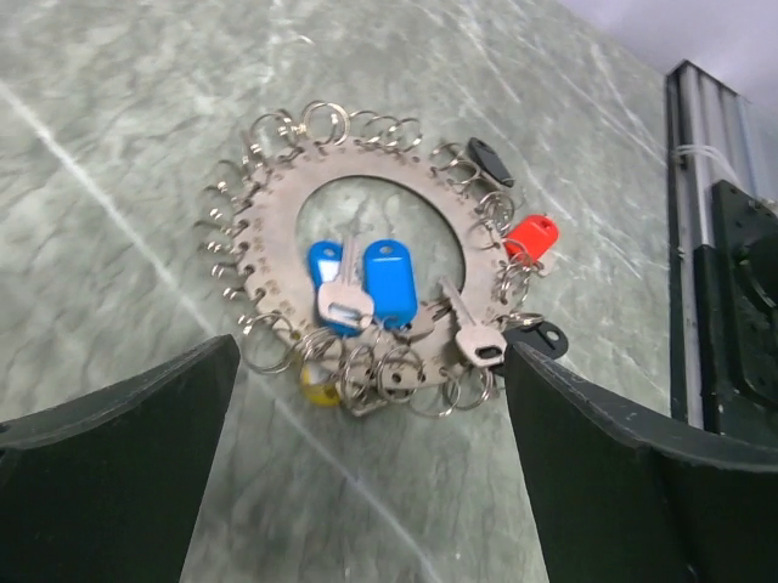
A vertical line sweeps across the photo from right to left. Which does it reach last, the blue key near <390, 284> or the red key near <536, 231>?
the blue key

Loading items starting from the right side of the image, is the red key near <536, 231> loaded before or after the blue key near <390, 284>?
before

